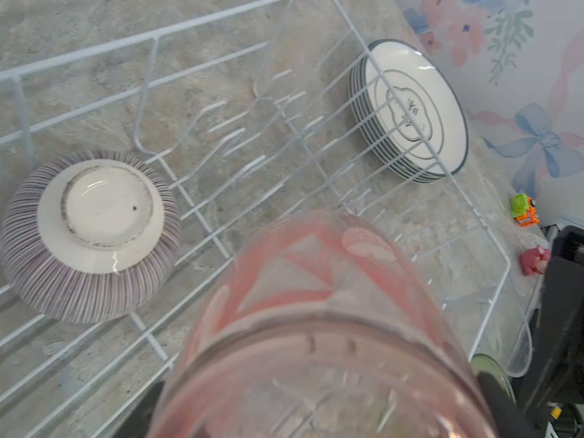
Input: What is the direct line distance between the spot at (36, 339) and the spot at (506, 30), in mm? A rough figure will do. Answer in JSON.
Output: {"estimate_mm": 738}
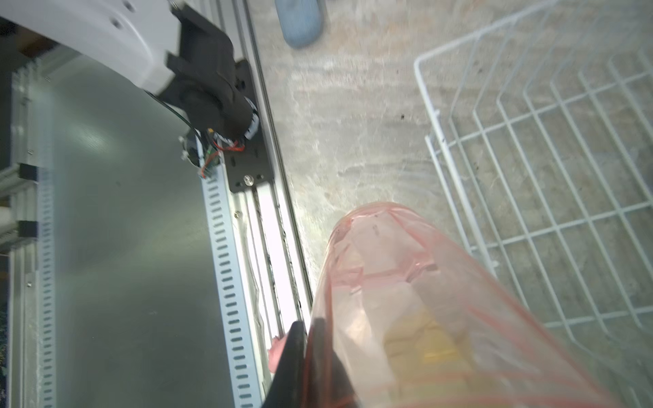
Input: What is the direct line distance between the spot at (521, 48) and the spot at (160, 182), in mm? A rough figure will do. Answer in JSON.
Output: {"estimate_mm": 536}
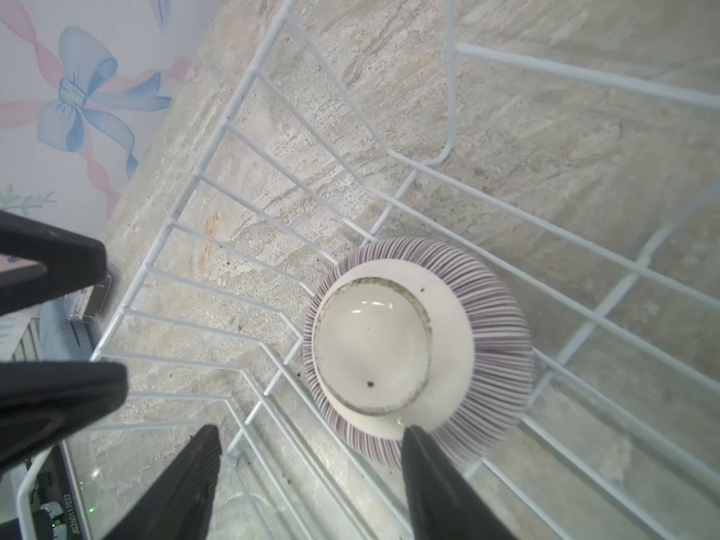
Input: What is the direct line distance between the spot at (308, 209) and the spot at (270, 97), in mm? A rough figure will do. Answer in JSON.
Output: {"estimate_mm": 133}
